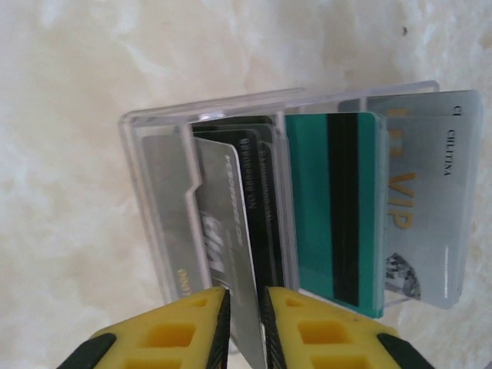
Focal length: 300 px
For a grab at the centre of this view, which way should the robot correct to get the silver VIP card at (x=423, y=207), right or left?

Right

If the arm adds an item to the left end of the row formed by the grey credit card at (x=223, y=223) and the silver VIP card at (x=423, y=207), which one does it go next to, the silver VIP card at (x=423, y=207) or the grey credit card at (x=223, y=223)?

The grey credit card

